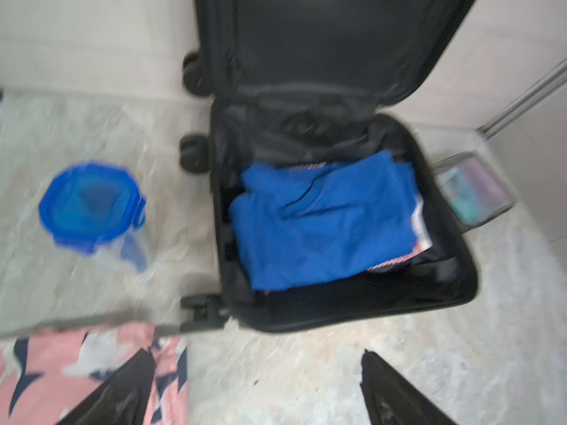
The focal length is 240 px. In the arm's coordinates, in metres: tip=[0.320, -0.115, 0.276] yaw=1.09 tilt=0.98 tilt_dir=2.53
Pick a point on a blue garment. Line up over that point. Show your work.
Blue garment: pixel (321, 223)
Spot straight below the gripper: (216, 365)
Offset right in the image ~ 0.133 m
Offset up in the image ~ 0.167 m
Image right, in the arm's axes = (cos(yaw), sin(yaw)) = (cos(1.09), sin(1.09)) = (0.462, 0.887)
Image up, in the arm's axes = (-sin(yaw), cos(yaw)) = (-0.887, 0.462)
Move = offset right * image right + offset up * image up = 0.133 * (0.462, 0.887) + 0.167 * (-0.887, 0.462) = (-0.087, 0.195) m
New position = tip + move = (0.320, -0.115) + (-0.087, 0.195) = (0.233, 0.080) m
Length of the move = sqrt((-0.087)**2 + 0.195**2) = 0.214 m
Lined up to begin with (within 0.02 m)? 0.214 >= 0.02, so no
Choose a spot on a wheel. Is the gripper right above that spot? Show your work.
Wheel: pixel (193, 143)
Spot straight below the gripper: (216, 365)
Offset right in the image ~ -0.065 m
Offset up in the image ~ 0.300 m
Image right, in the arm's axes = (cos(yaw), sin(yaw)) = (cos(1.09), sin(1.09)) = (0.462, 0.887)
Image up, in the arm's axes = (-sin(yaw), cos(yaw)) = (-0.887, 0.462)
Move = offset right * image right + offset up * image up = -0.065 * (0.462, 0.887) + 0.300 * (-0.887, 0.462) = (-0.296, 0.081) m
New position = tip + move = (0.320, -0.115) + (-0.296, 0.081) = (0.024, -0.034) m
Length of the move = sqrt((-0.296)**2 + 0.081**2) = 0.307 m
Lined up (within 0.02 m)? 0.307 >= 0.02, so no
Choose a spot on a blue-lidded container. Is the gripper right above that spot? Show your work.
Blue-lidded container: pixel (91, 207)
Spot straight below the gripper: (216, 365)
Offset right in the image ~ -0.143 m
Offset up in the image ~ 0.132 m
Image right, in the arm's axes = (cos(yaw), sin(yaw)) = (cos(1.09), sin(1.09)) = (0.462, 0.887)
Image up, in the arm's axes = (-sin(yaw), cos(yaw)) = (-0.887, 0.462)
Move = offset right * image right + offset up * image up = -0.143 * (0.462, 0.887) + 0.132 * (-0.887, 0.462) = (-0.183, -0.066) m
New position = tip + move = (0.320, -0.115) + (-0.183, -0.066) = (0.137, -0.181) m
Length of the move = sqrt((-0.183)**2 + (-0.066)**2) = 0.195 m
Lined up (within 0.02 m)? 0.195 >= 0.02, so no
